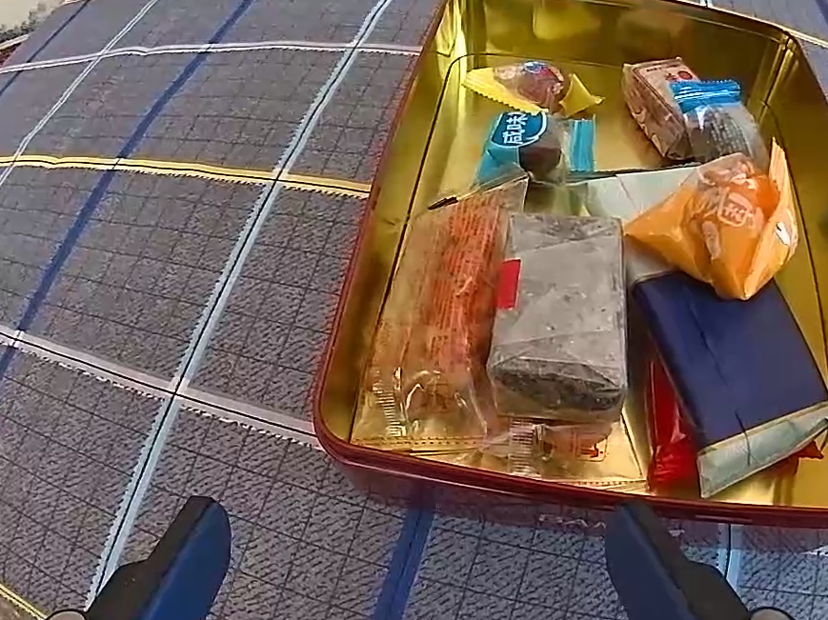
1. Pushing the orange packet at 717,222 rightward: does that bring it nearer the image centre?
No.
2. If the orange packet at 717,222 slides right in the image, does the sideways gap between it and the grey block at 560,312 get smaller?
No.
3. If something were placed exactly halfway between the grey block at 560,312 and the dark blue packet at 730,359, would it appear to the left of the grey block at 560,312?
No.
4. Which is nearer to bumping into the bottom border of the picture: the dark blue packet at 730,359 or the orange packet at 717,222?
The dark blue packet.
